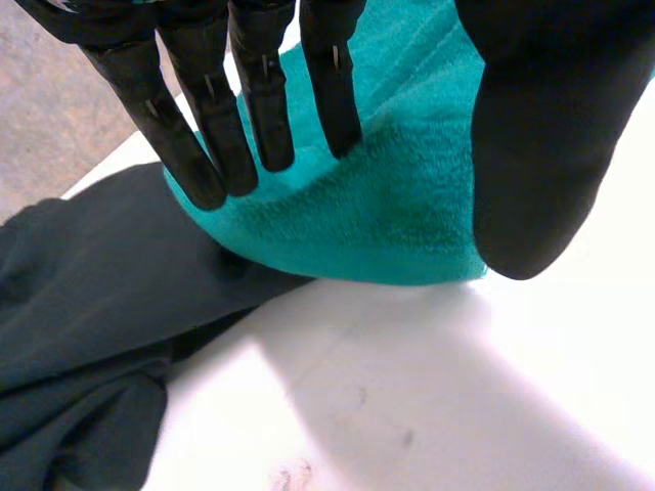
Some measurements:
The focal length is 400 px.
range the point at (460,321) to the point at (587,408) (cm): 4.8
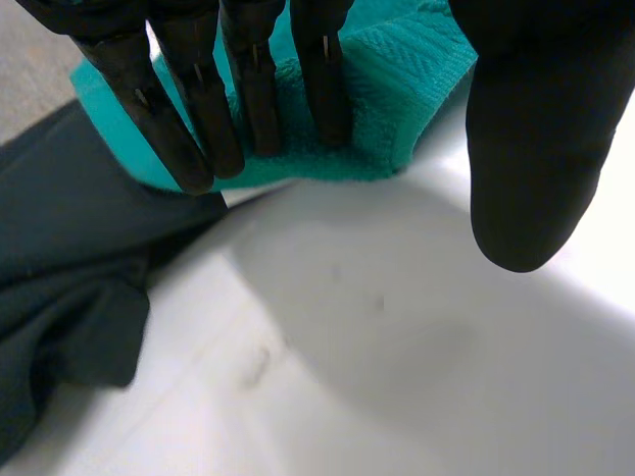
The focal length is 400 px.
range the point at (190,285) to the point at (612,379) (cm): 16.5
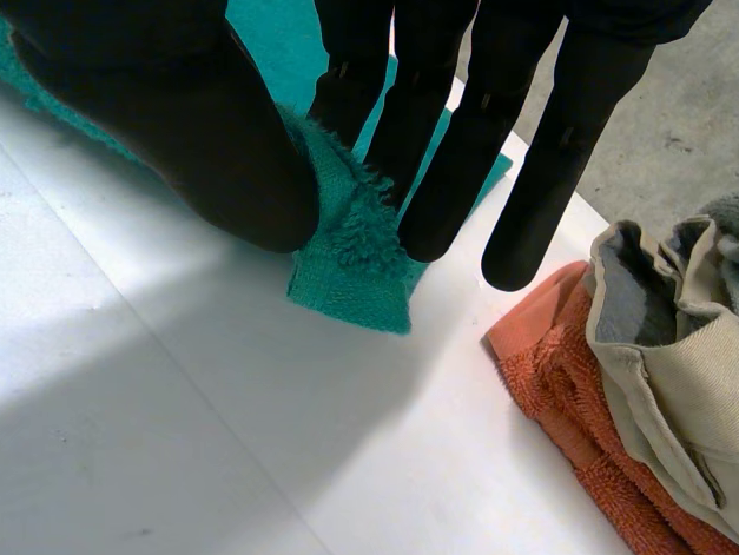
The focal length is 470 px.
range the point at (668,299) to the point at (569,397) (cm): 7.7
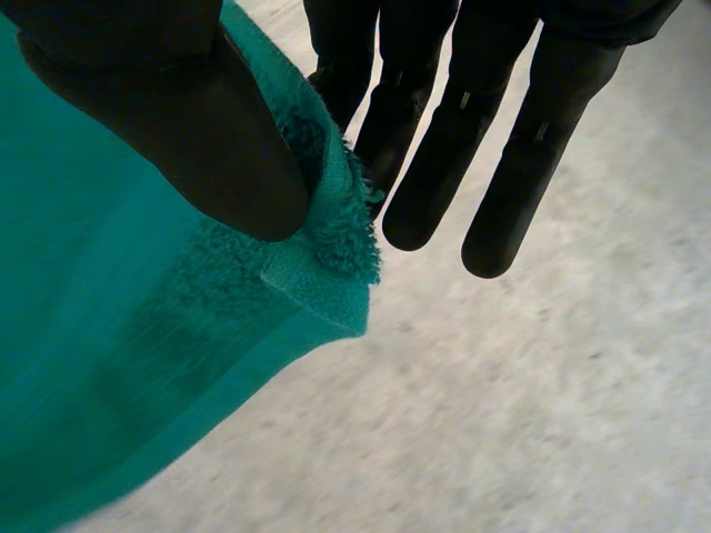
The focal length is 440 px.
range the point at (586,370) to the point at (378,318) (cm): 30.5
